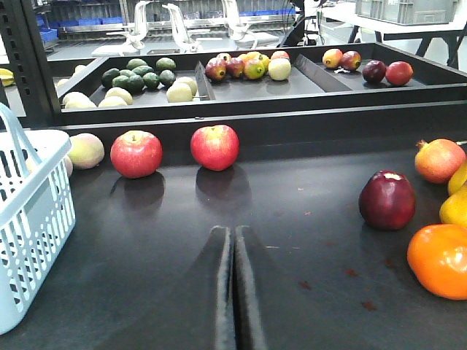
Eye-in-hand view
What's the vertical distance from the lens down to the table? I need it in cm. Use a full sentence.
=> The camera is 35 centimetres above the table.
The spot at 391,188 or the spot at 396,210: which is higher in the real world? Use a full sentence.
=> The one that's higher is the spot at 391,188.
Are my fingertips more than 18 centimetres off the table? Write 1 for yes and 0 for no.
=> 1
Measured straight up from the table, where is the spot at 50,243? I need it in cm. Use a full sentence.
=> The spot at 50,243 is 4 centimetres above the table.
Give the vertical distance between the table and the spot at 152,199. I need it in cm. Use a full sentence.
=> The spot at 152,199 is 0 centimetres above the table.
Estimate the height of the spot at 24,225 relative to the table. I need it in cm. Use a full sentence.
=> Measured up from the table, the spot at 24,225 is at 11 centimetres.
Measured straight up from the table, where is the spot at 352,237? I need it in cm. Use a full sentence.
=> Relative to the table, the height of the spot at 352,237 is 0 centimetres.
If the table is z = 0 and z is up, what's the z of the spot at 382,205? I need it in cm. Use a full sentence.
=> Relative to the table, the height of the spot at 382,205 is 5 centimetres.
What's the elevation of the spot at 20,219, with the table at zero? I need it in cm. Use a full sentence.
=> The spot at 20,219 is 12 centimetres above the table.
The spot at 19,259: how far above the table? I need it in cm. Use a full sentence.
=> Relative to the table, the height of the spot at 19,259 is 8 centimetres.
